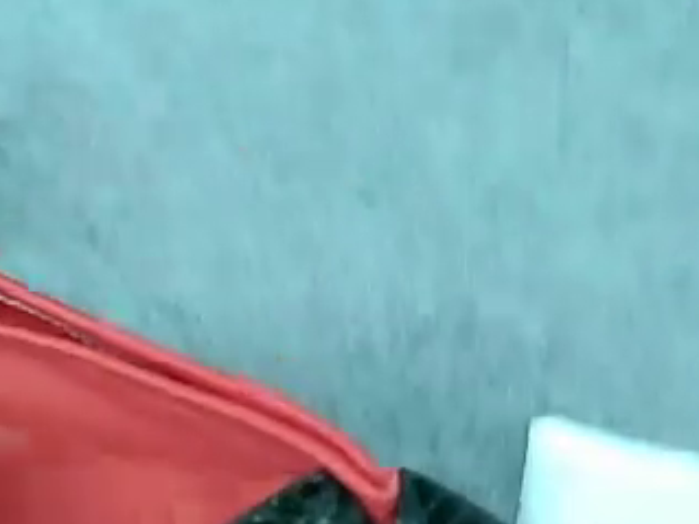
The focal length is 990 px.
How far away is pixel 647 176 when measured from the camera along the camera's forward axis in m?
0.365

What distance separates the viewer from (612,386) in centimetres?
33.8

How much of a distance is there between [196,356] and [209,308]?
1.7 cm

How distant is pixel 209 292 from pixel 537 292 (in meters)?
0.113

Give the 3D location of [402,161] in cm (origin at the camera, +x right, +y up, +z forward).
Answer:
(1.9, 3.6, 35.9)

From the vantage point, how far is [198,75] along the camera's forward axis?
14.27 inches

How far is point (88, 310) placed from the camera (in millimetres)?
333

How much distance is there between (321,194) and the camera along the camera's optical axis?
35.2cm

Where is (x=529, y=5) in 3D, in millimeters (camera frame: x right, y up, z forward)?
(68, 97, 383)

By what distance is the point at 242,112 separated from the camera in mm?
360

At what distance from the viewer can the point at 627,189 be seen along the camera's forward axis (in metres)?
0.362

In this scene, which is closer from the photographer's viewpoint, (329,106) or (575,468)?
(575,468)

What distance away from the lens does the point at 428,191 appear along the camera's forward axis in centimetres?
35.6

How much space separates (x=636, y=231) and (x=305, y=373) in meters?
0.131

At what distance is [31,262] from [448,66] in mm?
161

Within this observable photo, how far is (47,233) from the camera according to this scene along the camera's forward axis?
1.116ft

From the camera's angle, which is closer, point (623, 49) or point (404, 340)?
point (404, 340)

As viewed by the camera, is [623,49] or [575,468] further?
[623,49]

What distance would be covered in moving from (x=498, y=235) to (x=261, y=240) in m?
0.083

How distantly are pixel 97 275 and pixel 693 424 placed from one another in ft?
0.686

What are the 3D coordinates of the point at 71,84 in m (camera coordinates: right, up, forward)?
(-0.094, 0.060, 0.358)
